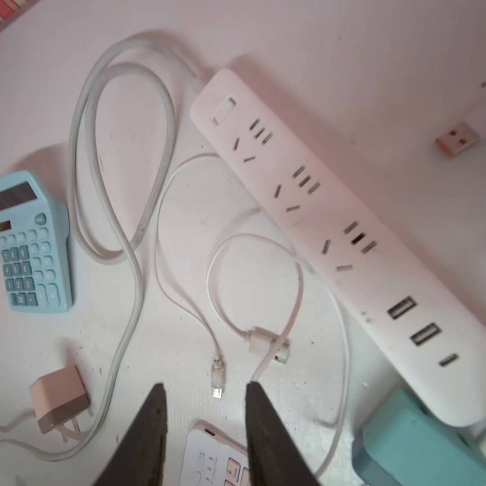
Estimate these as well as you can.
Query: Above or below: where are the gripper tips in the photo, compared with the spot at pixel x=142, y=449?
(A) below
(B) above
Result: B
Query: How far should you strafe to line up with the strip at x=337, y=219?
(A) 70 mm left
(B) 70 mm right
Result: B
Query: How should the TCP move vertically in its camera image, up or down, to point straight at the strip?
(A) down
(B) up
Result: B
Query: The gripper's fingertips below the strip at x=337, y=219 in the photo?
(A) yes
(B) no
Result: A
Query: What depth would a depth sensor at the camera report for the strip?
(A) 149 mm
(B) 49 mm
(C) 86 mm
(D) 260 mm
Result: A
